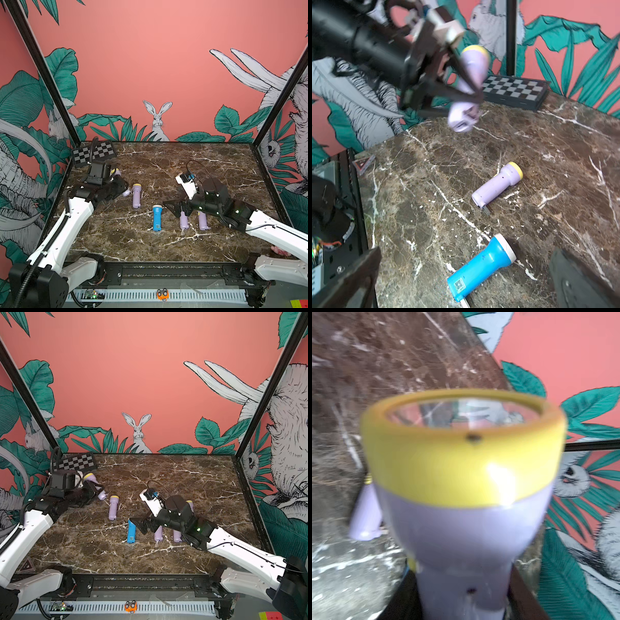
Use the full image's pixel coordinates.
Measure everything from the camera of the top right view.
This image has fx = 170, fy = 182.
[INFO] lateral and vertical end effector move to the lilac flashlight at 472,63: right 0.9 centimetres; up 9.1 centimetres
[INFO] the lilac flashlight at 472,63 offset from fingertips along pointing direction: 21.6 centimetres
